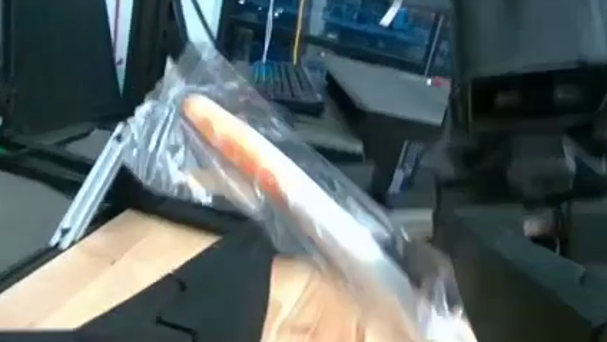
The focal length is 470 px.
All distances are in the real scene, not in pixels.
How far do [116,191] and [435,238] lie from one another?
49.9cm

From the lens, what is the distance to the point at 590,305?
62 mm

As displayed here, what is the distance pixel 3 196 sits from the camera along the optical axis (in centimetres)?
55.3

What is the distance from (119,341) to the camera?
0.140 feet

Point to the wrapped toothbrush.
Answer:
[274,179]

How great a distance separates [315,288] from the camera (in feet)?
1.701

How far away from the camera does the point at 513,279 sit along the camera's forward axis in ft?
0.251

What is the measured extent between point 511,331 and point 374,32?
3.678 m

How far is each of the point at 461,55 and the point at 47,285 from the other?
424 millimetres

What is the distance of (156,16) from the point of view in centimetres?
55.4

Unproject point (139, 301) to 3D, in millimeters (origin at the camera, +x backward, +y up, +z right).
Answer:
(-66, -18, -23)

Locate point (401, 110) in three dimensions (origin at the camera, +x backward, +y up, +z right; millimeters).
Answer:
(-855, 113, 185)

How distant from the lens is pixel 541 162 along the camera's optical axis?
0.535 ft

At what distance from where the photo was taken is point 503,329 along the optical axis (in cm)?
8.1

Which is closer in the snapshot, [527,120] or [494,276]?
[494,276]

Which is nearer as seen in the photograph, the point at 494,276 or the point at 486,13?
the point at 494,276

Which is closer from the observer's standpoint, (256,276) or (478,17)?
(256,276)

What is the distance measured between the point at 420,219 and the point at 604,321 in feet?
0.446
